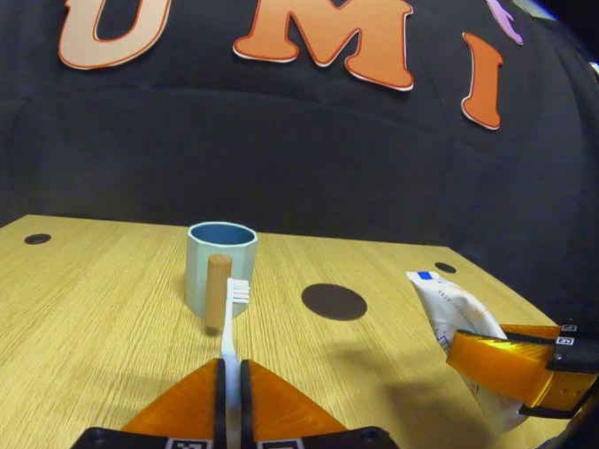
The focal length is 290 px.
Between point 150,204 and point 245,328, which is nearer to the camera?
point 245,328

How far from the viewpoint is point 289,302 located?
374mm

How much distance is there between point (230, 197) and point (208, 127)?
0.17m

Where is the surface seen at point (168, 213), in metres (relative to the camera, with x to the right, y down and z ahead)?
(-0.282, -0.030, 0.567)

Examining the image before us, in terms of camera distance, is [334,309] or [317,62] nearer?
[334,309]

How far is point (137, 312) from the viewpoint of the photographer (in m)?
0.28

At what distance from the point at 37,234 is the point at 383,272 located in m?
0.72

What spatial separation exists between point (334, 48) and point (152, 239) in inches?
22.68

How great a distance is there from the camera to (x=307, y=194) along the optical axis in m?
0.61

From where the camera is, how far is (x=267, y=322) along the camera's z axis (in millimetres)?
322

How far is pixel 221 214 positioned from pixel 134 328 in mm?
374

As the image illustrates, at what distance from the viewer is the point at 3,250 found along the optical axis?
0.31 metres

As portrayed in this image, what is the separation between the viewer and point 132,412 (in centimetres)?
15.3

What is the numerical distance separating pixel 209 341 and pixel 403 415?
0.23m

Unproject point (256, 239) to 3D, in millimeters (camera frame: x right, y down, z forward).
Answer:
(-49, 19, 322)

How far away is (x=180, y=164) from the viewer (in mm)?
527

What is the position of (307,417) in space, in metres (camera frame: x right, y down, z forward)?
(0.009, 0.078, 0.081)

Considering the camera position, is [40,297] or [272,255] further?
[272,255]

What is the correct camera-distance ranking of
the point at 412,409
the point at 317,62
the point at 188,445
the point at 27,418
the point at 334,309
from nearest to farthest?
the point at 188,445 < the point at 27,418 < the point at 412,409 < the point at 334,309 < the point at 317,62

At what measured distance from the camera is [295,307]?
1.199ft

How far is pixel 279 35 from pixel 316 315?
56.1 cm

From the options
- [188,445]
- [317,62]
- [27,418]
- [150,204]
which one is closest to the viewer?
[188,445]

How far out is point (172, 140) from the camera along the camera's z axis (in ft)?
1.65
